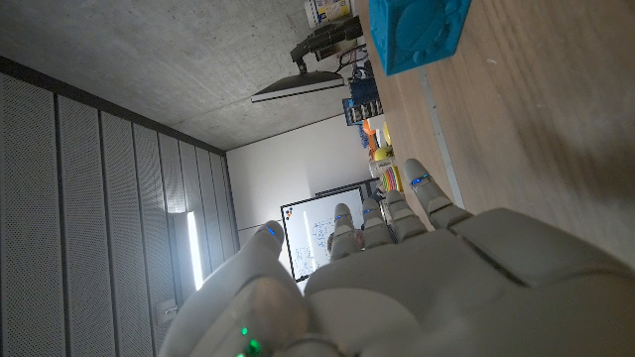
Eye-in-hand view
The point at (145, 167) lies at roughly 1.61 m from the camera.
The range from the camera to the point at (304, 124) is 2.47 m.
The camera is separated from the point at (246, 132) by 2.30 m.
